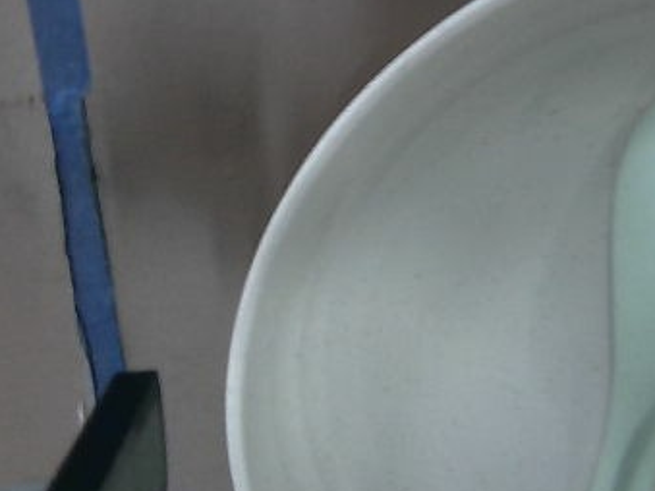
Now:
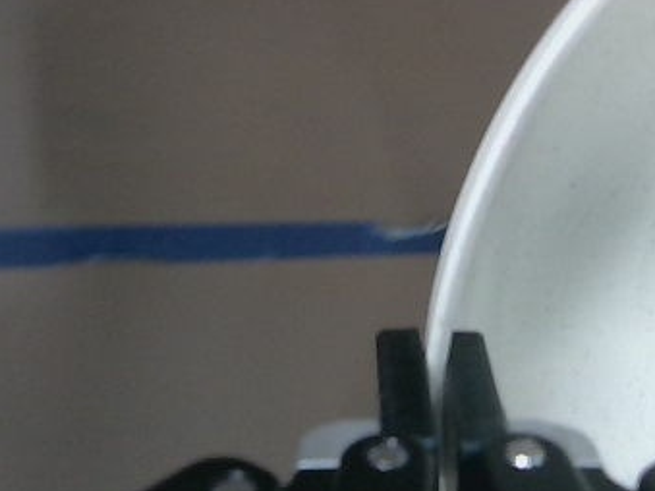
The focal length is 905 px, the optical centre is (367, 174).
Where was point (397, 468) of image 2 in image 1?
on the gripper
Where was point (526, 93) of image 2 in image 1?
moved
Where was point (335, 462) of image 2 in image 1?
on the gripper
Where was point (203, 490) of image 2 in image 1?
on the gripper
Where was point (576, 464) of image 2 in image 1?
on the gripper
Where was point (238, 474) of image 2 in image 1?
on the gripper
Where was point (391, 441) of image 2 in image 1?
on the gripper
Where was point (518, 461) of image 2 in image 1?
on the gripper
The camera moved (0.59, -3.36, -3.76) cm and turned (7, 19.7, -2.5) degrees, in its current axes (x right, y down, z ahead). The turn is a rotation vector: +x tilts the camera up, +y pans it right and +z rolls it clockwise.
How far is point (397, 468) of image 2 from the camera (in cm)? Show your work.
In image 1: it moves with the camera, so can't triangulate
Estimated depth ≈ 11.1 cm
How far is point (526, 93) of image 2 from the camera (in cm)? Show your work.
In image 1: it moved, so can't triangulate
Estimated depth ≈ 14.1 cm
